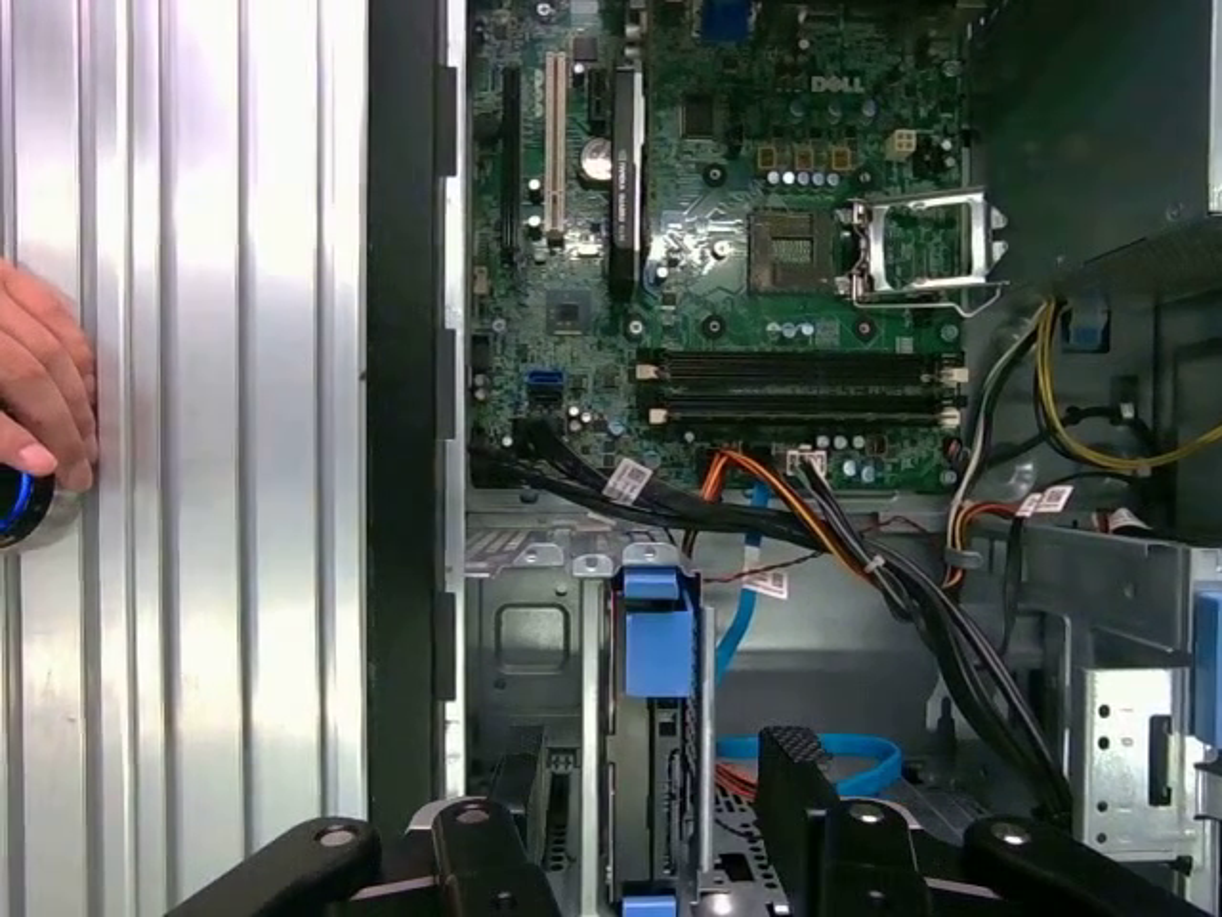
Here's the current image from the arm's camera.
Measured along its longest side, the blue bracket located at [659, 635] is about 4.0 cm.
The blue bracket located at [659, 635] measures 2.1 cm across.
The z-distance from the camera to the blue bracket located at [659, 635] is 23.3 cm.
